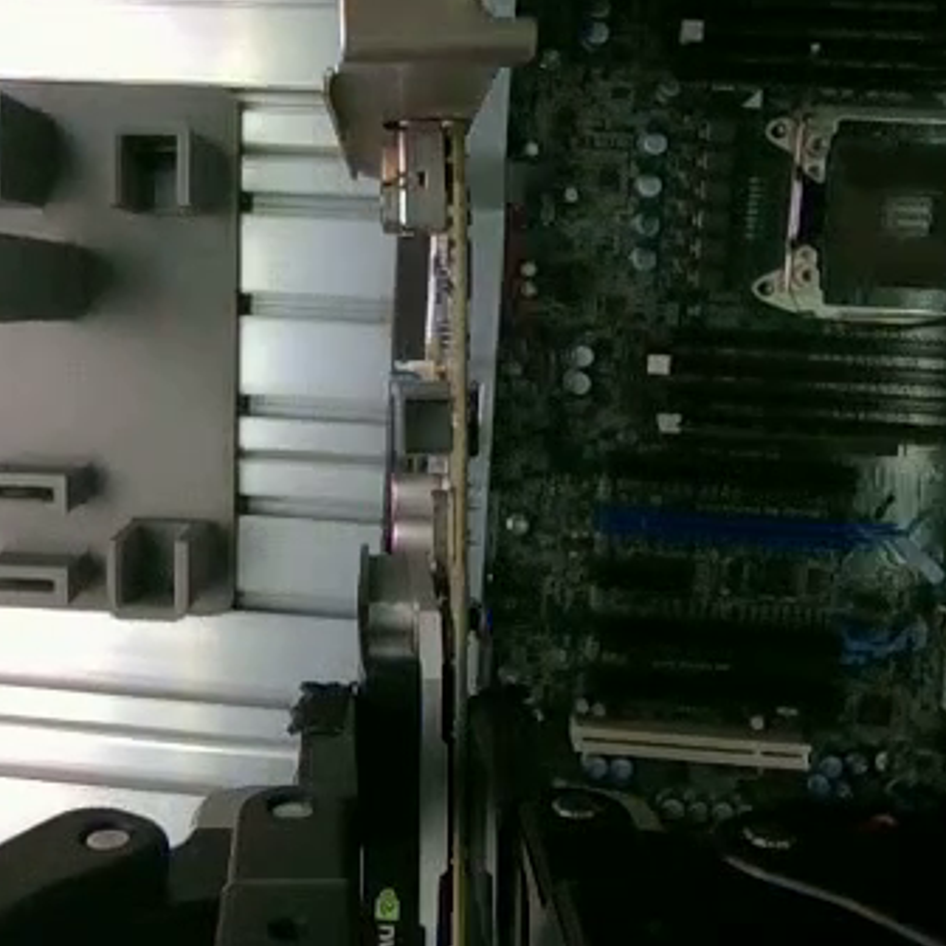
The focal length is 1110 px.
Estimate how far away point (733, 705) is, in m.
0.413
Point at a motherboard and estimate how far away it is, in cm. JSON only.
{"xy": [874, 451], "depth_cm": 39.9}
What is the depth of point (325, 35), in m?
0.423
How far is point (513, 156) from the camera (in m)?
0.400
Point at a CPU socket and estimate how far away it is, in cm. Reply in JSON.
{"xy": [905, 201], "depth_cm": 39.0}
